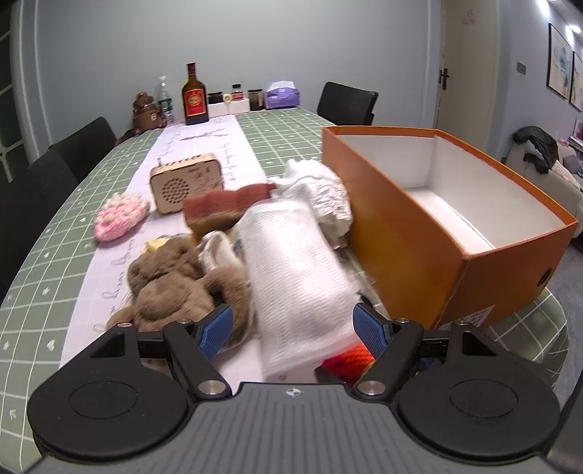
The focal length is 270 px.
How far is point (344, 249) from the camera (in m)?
0.324
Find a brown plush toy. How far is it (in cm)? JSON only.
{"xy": [171, 284], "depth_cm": 20.5}
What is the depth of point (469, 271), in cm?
14.0
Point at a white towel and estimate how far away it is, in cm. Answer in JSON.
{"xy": [295, 269], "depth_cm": 19.1}
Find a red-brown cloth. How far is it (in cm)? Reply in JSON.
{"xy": [222, 209], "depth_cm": 29.0}
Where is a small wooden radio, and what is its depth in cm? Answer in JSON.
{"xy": [186, 182], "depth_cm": 38.6}
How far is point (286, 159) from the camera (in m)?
0.570
